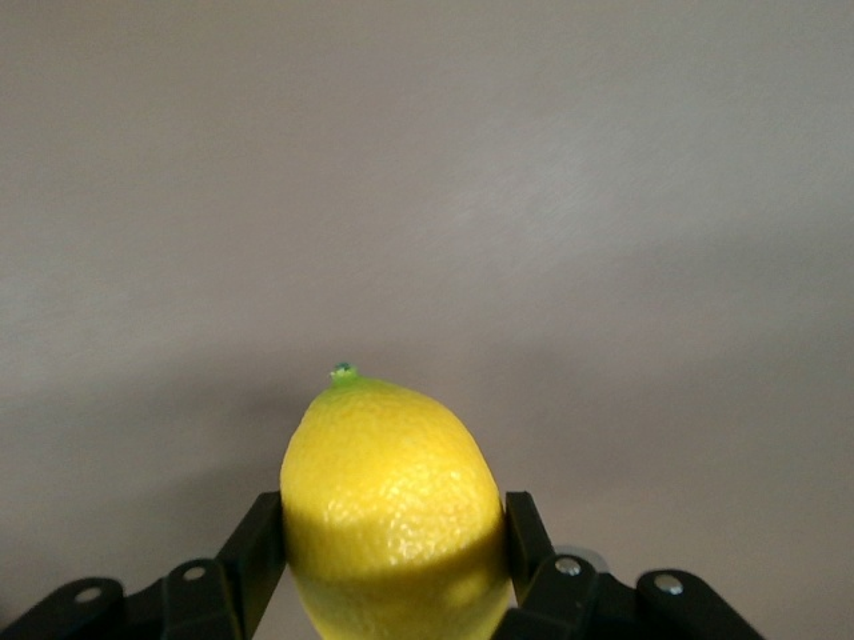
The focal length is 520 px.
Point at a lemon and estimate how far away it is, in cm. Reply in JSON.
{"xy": [392, 499], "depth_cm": 13.2}
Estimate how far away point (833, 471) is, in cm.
27.7
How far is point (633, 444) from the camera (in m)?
0.271
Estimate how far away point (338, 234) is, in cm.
25.8
